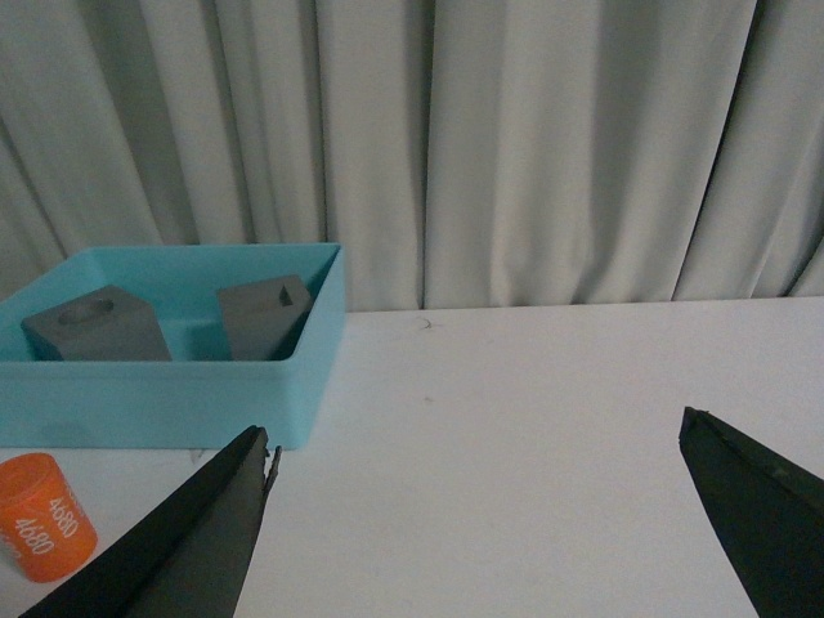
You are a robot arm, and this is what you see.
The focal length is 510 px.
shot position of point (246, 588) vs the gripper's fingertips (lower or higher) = Lower.
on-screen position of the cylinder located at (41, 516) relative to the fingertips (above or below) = Below.
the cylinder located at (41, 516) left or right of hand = Left.
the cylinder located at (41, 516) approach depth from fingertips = 14.2cm.
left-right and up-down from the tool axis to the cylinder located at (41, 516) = Left by 24.8cm, down by 20.7cm.
